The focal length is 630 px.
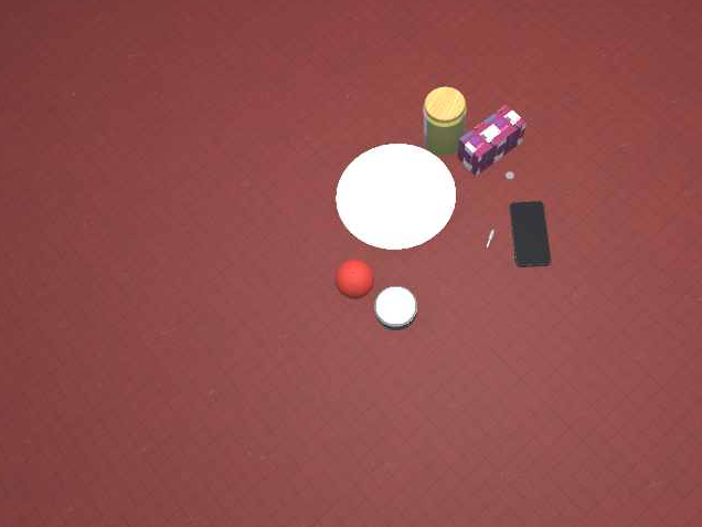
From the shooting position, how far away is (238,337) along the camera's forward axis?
129.3cm

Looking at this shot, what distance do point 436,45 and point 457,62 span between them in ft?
0.232

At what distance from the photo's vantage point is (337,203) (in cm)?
136.8

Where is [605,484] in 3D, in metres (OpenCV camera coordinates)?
(0.454, 0.393, 1.109)

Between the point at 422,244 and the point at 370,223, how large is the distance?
120 mm

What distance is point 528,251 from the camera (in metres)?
1.290

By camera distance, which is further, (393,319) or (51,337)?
(51,337)

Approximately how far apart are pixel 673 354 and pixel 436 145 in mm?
632

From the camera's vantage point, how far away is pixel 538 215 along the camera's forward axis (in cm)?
131.9

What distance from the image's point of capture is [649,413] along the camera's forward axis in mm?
1148

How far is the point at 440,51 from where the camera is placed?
4.997 ft

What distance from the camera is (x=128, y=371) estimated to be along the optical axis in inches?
50.76

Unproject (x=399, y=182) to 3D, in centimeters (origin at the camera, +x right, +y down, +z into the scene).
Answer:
(10.6, -17.6, 139.0)

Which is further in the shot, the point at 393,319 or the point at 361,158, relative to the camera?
the point at 361,158

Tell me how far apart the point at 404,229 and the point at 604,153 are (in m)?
0.468

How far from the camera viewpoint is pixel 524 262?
1281 millimetres
